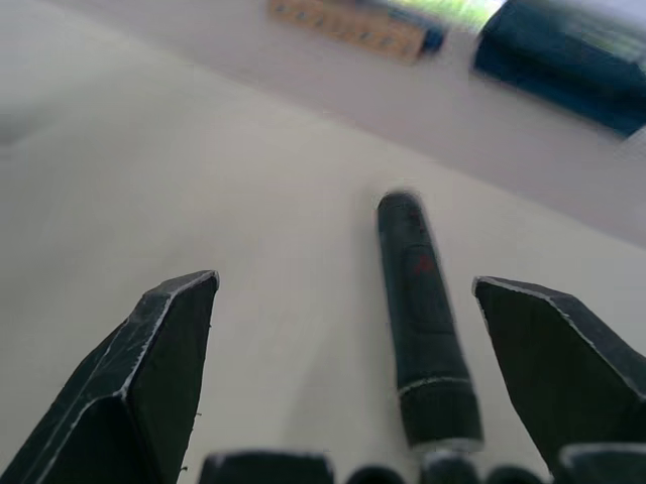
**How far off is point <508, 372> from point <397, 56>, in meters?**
Approx. 0.472 m.

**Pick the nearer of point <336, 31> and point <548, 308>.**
Point <548, 308>.

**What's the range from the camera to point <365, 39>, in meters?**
Approx. 0.464 m.

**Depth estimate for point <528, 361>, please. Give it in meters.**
Approx. 0.079 m.

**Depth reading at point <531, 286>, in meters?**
Approx. 0.085 m.

